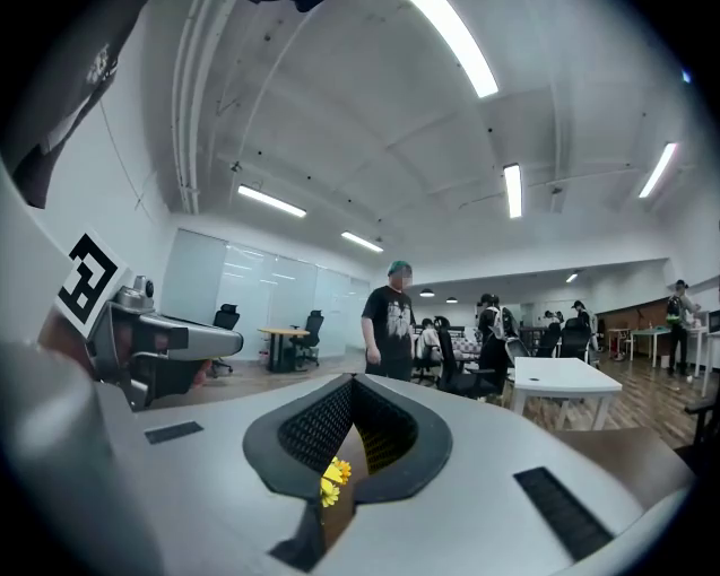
Measured in 3D, the distance from the spot at x=500, y=211 to the spot at x=514, y=252 is 105 centimetres.
The actual distance between the spot at x=321, y=251 and the spot at x=284, y=305 is close to 183 centimetres.
From the viewpoint of this photo, the spot at x=426, y=234 is 477 centimetres away.
Looking through the camera, the spot at x=321, y=251 is about 472 centimetres away.
The spot at x=239, y=360 lies at roughly 298 centimetres from the camera.
Straight-line distance, the spot at x=387, y=212 to the spot at x=426, y=234: 143 centimetres.
